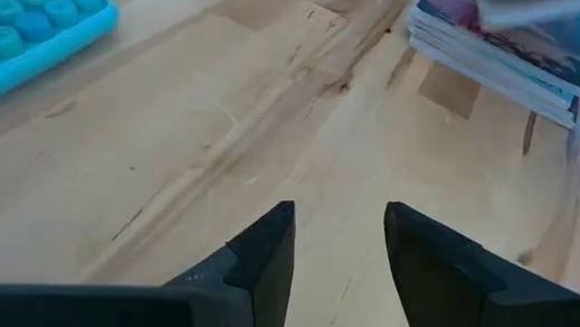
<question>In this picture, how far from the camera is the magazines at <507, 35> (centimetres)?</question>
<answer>Approximately 31.4 centimetres.</answer>
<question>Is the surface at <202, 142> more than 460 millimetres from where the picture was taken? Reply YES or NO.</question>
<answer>NO.</answer>
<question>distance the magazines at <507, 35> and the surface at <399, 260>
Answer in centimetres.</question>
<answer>Approximately 31.3 centimetres.</answer>
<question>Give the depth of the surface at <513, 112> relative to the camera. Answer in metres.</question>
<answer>Approximately 0.299 metres.</answer>
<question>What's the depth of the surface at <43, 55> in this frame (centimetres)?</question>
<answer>Approximately 21.2 centimetres.</answer>
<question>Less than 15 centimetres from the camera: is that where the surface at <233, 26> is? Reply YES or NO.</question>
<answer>NO.</answer>
